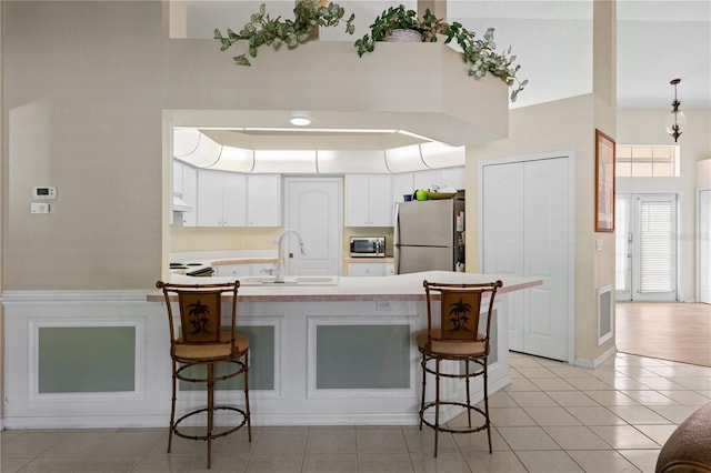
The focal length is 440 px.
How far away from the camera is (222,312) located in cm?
290

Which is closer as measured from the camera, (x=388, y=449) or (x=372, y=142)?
(x=388, y=449)

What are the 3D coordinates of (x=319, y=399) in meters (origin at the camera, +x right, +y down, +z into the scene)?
(-0.24, 1.08, 2.94)

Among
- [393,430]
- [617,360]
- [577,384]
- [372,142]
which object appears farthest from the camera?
[372,142]

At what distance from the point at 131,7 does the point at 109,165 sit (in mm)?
1038

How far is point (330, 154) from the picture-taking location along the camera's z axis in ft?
20.1

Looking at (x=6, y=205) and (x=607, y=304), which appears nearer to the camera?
(x=6, y=205)

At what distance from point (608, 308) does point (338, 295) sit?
3335 mm

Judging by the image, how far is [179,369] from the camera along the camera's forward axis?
264cm

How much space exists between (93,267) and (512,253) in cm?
379

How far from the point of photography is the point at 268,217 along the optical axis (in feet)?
20.3

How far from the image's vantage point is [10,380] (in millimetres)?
2846

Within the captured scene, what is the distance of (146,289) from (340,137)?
3.96 meters

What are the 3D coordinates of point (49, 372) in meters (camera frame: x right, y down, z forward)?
(-1.98, 0.88, 2.87)

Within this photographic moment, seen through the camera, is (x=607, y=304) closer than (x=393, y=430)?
No

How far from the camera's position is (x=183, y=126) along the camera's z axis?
10.6 feet

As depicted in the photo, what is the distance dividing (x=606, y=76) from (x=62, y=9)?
15.3 ft

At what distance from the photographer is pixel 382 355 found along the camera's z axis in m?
2.96

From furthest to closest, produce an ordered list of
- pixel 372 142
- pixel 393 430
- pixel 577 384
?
pixel 372 142 → pixel 577 384 → pixel 393 430

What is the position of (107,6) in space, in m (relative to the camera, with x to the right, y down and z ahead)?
(-1.60, -1.48, 2.85)

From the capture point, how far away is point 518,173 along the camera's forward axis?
4598mm

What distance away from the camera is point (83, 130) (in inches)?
112

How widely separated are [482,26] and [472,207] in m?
1.87
